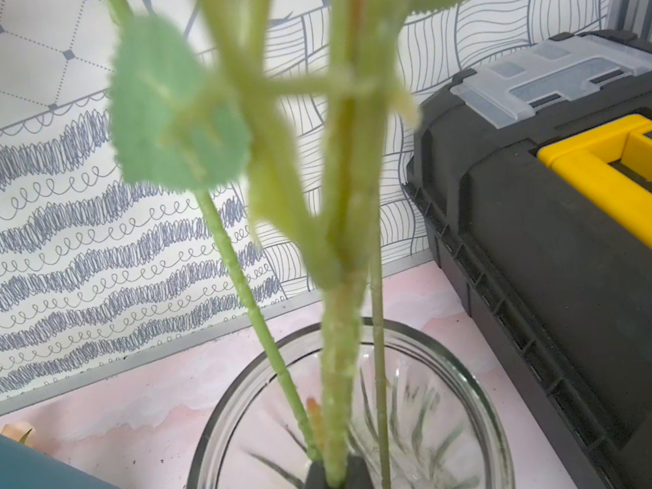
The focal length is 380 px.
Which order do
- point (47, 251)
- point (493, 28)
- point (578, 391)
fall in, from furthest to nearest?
point (47, 251) → point (493, 28) → point (578, 391)

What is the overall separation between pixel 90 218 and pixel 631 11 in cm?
52.6

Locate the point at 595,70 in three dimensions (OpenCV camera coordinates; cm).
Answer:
(19.9, -11.9, 28.7)

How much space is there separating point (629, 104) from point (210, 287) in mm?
413

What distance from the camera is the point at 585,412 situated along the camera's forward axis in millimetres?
195

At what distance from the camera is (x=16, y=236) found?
1.234 feet

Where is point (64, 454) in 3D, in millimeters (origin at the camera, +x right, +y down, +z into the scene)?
(-274, 206, 396)

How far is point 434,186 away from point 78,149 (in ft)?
1.036

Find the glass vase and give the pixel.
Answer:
(199, 478)

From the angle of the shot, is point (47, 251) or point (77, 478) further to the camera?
point (47, 251)

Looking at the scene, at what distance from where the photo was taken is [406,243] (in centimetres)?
47.1

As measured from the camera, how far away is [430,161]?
341 millimetres

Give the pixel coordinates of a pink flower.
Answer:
(336, 282)

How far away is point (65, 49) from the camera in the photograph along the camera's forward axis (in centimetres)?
30.0

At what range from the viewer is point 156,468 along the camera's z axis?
0.359 m

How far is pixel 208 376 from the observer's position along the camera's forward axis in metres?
0.418

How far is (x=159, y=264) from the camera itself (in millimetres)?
424

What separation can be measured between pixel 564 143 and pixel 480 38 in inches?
6.32

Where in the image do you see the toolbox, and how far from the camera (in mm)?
[619,282], 170 mm

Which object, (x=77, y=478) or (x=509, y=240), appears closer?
(x=509, y=240)
